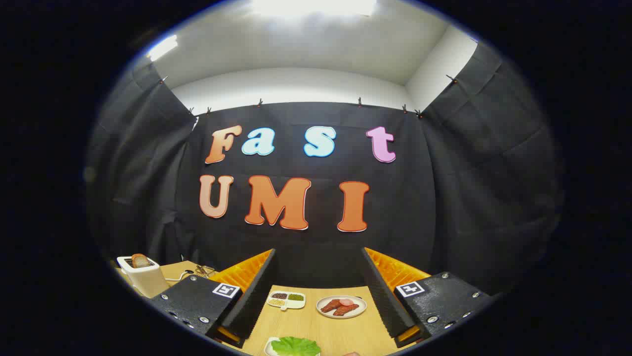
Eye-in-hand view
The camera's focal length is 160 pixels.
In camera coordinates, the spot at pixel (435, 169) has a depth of 86.4 cm.
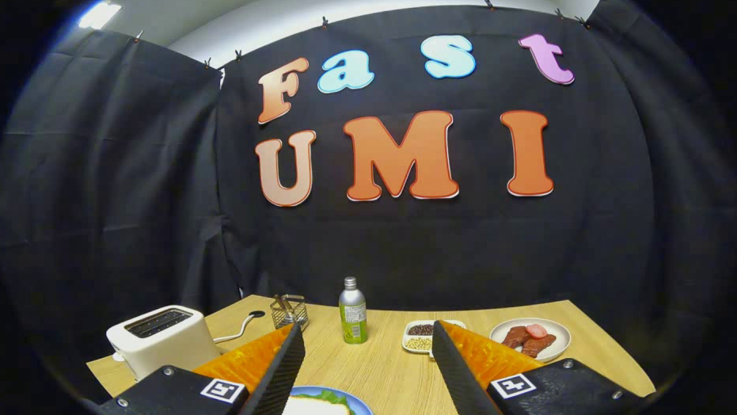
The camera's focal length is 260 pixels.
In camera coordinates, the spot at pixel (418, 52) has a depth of 78.6 cm.
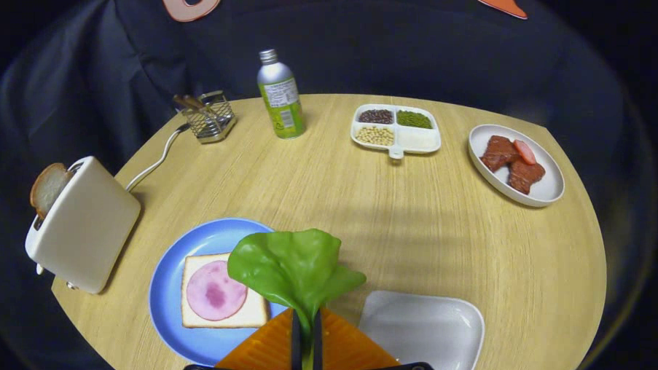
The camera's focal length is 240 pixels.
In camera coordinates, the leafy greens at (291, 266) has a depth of 15.1 cm.
